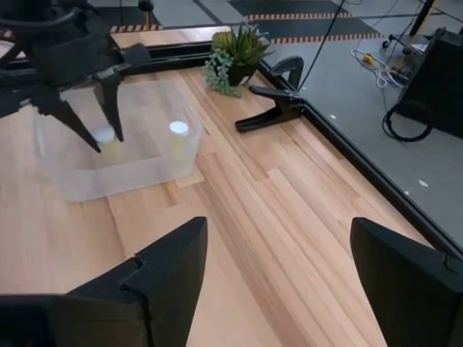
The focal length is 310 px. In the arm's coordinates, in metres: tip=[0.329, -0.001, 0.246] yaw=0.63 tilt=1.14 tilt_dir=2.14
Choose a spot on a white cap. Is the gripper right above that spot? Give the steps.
White cap: at (179, 128)
Spot straight below the gripper: below the image
Offset right in the image ≈ -0.090 m
Offset up in the image ≈ 0.289 m
Image right, in the arm's axes = (cos(yaw), sin(yaw)) = (cos(0.63), sin(0.63)) = (0.808, 0.589)
Image up, in the arm's axes = (-sin(yaw), cos(yaw)) = (-0.589, 0.808)
Move = offset right * image right + offset up * image up = -0.090 * (0.808, 0.589) + 0.289 * (-0.589, 0.808) = (-0.243, 0.181) m
Target = tip + move = (0.329, -0.001) + (-0.243, 0.181) = (0.086, 0.180) m
Distance to move = sqrt((-0.243)^2 + 0.181^2) = 0.303 m
Lined up (within 0.02 m)? 0.303 >= 0.02, so no
